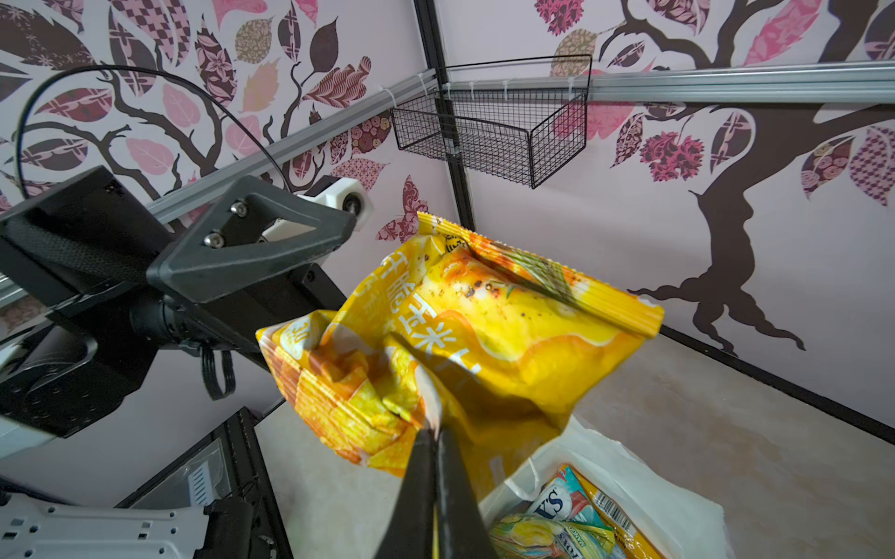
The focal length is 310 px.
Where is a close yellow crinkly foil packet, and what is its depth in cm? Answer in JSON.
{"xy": [473, 336], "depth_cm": 12.3}
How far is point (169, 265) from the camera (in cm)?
13.7
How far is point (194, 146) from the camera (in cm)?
52.1
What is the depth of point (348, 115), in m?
0.62
